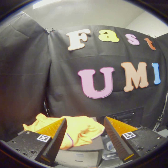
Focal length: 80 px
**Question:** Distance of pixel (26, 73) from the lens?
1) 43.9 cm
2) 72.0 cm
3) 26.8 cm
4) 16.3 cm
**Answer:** 1

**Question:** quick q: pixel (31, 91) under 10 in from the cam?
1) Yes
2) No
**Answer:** 2

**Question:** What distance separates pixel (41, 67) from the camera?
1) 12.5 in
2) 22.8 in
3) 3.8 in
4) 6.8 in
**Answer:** 2

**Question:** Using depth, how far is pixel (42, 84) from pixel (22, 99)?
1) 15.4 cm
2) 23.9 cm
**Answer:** 2

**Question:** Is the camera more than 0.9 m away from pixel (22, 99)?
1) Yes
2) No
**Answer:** 2

